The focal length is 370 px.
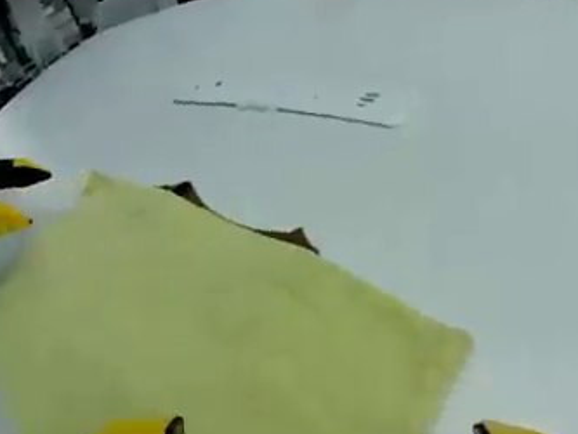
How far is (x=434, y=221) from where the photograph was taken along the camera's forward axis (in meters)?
0.201

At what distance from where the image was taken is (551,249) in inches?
6.49

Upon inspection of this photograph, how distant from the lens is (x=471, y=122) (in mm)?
254

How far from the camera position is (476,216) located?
0.195 m

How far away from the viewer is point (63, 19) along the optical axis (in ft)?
14.315

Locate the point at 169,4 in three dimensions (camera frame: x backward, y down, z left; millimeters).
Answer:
(-2639, -1822, 1038)

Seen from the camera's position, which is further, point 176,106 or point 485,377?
point 176,106

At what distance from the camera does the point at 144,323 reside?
204mm

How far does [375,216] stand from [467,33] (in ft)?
1.065

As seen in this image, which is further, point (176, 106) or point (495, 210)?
point (176, 106)

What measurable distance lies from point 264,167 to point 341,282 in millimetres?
127

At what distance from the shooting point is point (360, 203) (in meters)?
0.226

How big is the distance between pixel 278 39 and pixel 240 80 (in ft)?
0.432

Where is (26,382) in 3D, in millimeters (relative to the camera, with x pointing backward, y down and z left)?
(-203, 115, 200)

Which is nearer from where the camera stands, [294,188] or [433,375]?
[433,375]

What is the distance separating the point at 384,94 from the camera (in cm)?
31.0

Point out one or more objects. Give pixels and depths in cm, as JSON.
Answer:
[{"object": "dark brown template", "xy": [294, 238], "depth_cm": 21.6}]

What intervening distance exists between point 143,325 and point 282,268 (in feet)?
0.302
